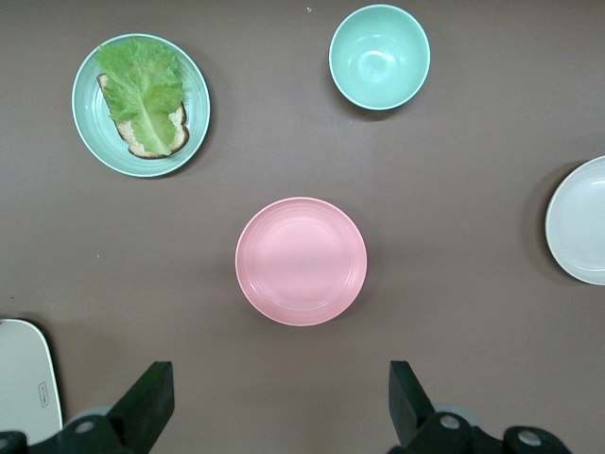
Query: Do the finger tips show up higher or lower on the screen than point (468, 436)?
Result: higher
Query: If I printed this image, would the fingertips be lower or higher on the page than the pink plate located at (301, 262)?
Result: lower
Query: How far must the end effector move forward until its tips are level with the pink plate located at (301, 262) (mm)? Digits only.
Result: 410
